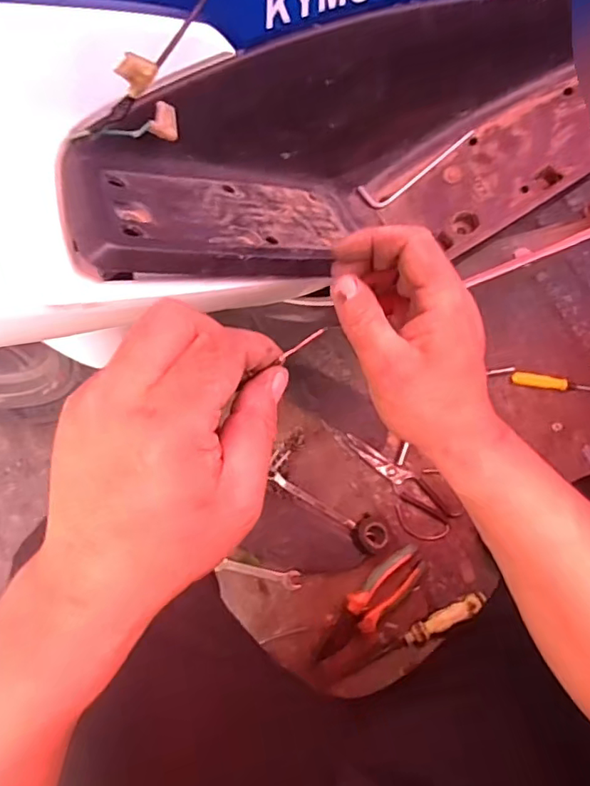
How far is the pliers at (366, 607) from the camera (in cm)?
76.3
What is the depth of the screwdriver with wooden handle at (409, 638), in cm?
75.7
